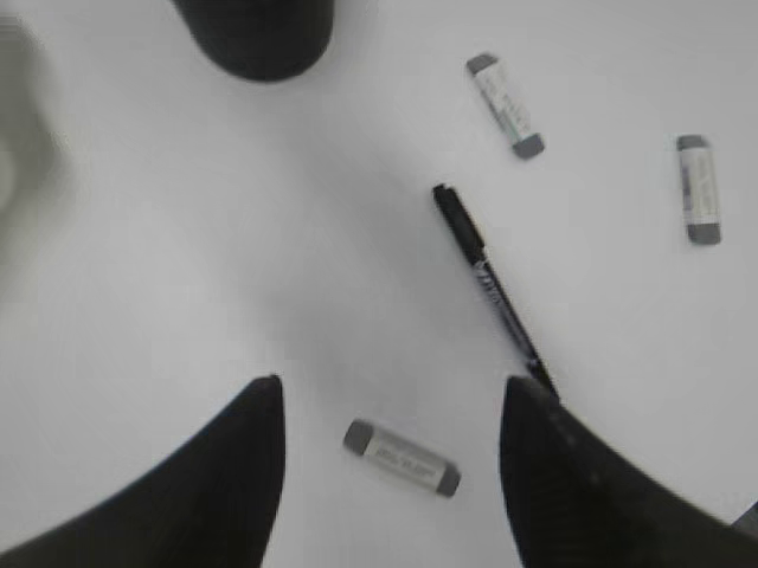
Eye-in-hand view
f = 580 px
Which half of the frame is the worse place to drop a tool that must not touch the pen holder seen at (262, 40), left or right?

Left.

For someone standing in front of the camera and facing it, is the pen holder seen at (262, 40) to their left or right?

Right.

